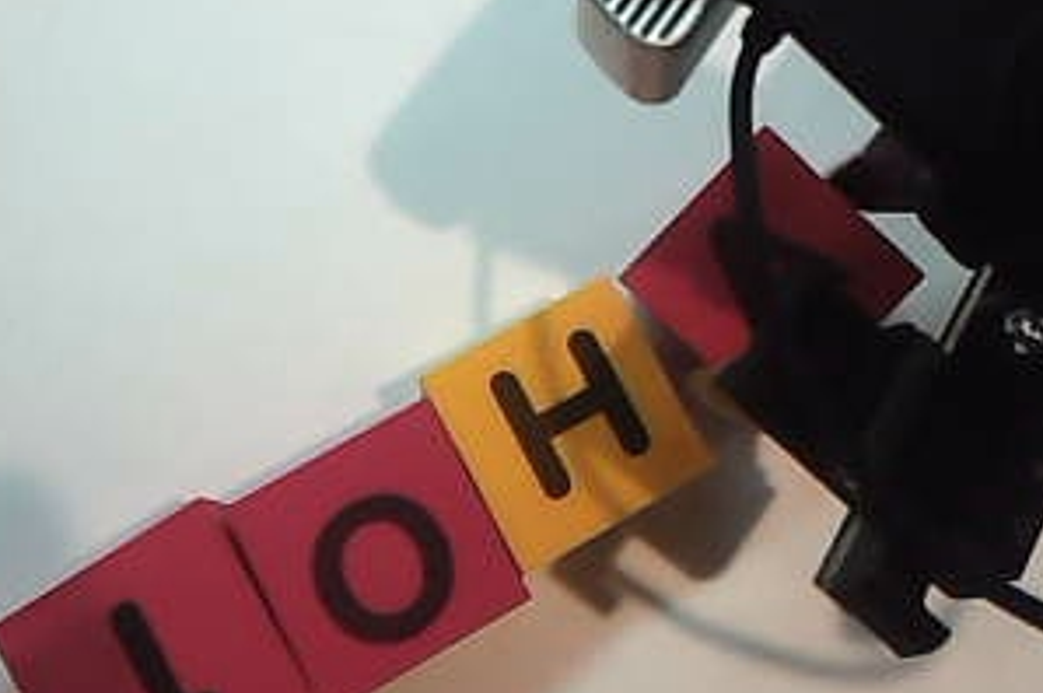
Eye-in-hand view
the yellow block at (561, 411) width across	0.049 metres
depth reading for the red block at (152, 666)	0.342 metres
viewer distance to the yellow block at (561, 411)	0.363 metres
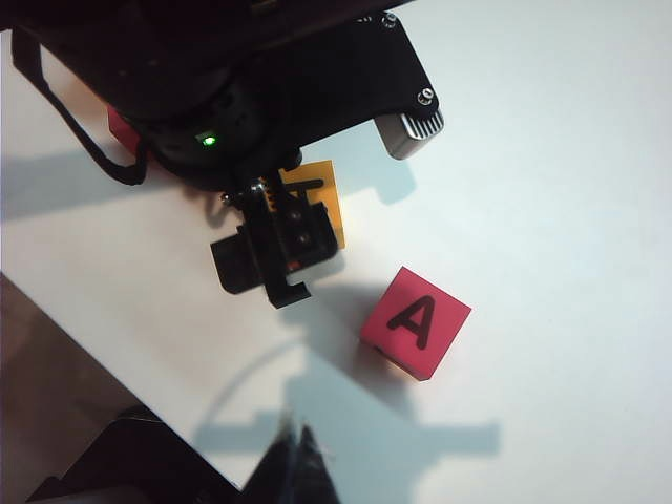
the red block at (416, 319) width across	0.049 metres
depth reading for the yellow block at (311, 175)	0.321 metres
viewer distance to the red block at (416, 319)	0.293 metres
